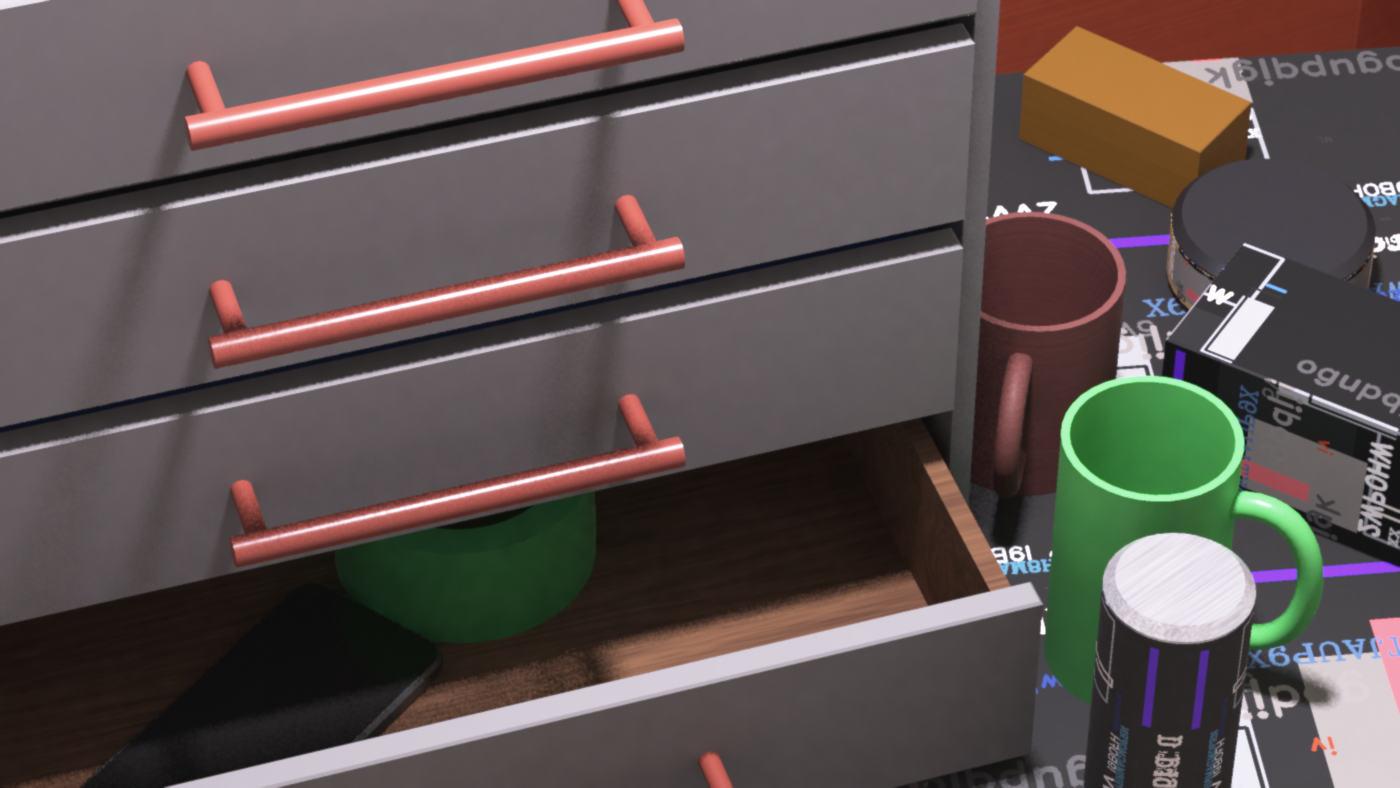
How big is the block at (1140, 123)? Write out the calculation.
Physical size ≈ 9.6 cm
Endpoints: (1024, 73), (1229, 162)
Size in pixels = √((1229 - 1024)² + (162 - 73)²) = 223 px
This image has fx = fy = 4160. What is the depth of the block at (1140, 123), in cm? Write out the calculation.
Distance from the camera = focal length × physical size / size in pixels = 4160 × 9.6 / 223 = 179.1 cm
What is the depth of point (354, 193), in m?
1.387
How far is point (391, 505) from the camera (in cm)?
144.5
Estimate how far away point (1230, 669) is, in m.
1.443
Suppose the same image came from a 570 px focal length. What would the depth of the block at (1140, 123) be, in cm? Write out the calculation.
Distance from the camera = focal length × physical size / size in pixels = 570 × 9.6 / 223 = 24.5 cm
